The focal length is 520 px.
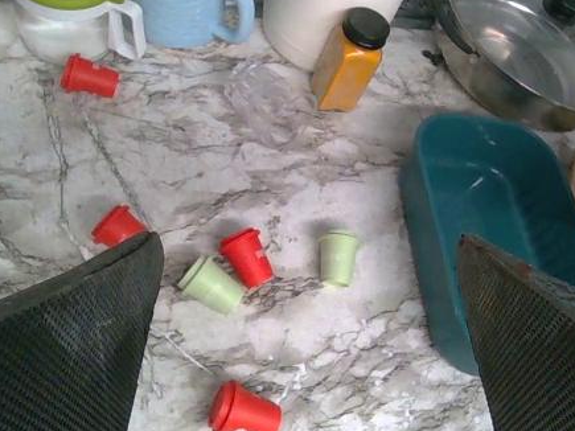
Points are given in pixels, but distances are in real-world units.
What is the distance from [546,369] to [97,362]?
0.290 feet

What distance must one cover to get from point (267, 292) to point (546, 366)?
1.125ft

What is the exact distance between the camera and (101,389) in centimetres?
11.5

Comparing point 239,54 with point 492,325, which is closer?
point 492,325

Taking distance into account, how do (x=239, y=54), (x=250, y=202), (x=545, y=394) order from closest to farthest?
(x=545, y=394), (x=250, y=202), (x=239, y=54)

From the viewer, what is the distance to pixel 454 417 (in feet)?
1.370

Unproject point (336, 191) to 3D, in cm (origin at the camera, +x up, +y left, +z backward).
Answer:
(2.4, -4.7, -49.0)

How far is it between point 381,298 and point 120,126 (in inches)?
10.77

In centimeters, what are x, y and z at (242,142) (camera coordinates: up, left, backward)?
(6.9, 4.2, -48.7)

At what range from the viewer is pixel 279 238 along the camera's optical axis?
45.0 cm

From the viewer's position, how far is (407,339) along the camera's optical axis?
439 mm

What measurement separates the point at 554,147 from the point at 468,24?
19.3cm

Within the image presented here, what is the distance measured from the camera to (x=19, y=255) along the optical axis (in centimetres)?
38.7

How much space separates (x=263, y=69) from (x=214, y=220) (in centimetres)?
15.1

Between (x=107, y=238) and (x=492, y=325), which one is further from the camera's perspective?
(x=107, y=238)

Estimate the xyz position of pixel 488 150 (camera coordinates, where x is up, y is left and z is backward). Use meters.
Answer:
(0.069, -0.213, -0.534)

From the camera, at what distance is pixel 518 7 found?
66.9 cm

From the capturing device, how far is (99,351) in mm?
114

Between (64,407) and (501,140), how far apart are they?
1.687 ft

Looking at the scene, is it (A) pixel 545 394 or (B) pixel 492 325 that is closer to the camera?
(A) pixel 545 394

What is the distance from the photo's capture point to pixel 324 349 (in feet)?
1.364

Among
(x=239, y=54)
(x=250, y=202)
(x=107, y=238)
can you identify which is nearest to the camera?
(x=107, y=238)

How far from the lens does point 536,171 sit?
519 millimetres
